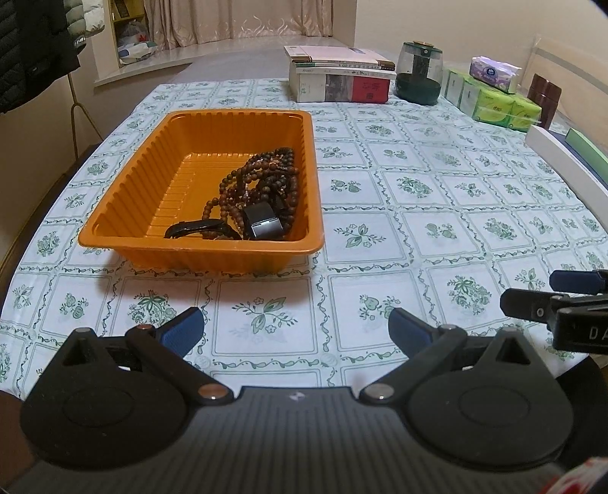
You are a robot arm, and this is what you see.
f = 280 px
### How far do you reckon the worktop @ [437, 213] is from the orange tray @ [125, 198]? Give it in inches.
I'd say 13.8 in.

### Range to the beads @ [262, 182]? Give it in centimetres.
The beads @ [262, 182] sits about 28.4 cm away.

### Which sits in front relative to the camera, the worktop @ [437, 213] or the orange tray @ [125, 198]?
Closer: the orange tray

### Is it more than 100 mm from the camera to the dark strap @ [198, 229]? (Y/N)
Y

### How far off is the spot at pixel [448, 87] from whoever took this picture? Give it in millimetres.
635 mm.

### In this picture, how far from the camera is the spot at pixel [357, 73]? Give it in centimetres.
51.8 cm or so.

